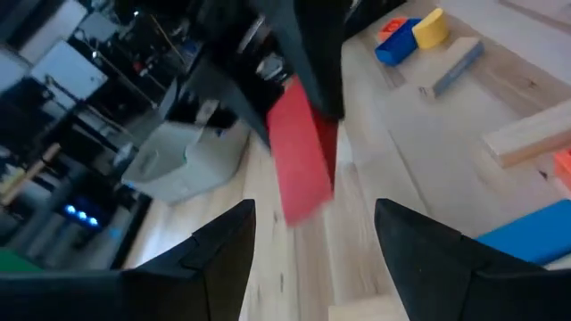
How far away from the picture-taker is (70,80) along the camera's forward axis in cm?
332.0

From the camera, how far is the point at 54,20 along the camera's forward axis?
10.166 feet

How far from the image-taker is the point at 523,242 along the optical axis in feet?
0.528

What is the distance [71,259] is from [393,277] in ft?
12.583

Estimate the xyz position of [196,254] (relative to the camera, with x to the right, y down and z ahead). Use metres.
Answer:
(-0.021, 0.021, 0.065)

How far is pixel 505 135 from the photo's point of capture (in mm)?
209

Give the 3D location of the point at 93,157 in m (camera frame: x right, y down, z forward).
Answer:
(-2.416, -0.069, 3.547)

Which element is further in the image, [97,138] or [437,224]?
[97,138]

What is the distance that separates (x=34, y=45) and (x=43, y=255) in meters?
2.222

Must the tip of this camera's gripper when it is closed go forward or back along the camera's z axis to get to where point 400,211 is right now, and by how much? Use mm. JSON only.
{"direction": "back", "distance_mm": 19}

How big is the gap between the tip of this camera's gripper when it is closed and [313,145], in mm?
26

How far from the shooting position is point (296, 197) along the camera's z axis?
0.376 ft

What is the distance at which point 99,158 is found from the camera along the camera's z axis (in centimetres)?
359.9

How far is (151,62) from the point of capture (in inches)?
142.56

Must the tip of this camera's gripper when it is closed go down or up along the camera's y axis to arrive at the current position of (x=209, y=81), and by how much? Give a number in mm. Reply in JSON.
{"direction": "up", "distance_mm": 66}

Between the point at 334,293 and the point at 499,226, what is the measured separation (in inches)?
4.89

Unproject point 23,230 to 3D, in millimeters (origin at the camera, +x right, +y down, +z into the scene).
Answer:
(-2665, 681, 2879)

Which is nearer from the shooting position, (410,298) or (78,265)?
(410,298)

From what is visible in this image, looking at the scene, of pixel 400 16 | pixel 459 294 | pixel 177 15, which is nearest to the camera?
pixel 459 294

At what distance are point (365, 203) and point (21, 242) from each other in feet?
12.471

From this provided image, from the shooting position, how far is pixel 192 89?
0.174 m

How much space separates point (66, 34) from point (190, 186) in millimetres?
3862

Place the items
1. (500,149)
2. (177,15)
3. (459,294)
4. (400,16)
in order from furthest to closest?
(400,16) → (500,149) → (177,15) → (459,294)

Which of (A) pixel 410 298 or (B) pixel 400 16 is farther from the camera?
(B) pixel 400 16

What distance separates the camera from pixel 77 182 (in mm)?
3080

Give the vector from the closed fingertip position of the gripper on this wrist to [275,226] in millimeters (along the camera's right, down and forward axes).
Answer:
(-24, 49, 203)

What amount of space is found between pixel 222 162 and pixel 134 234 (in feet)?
0.756
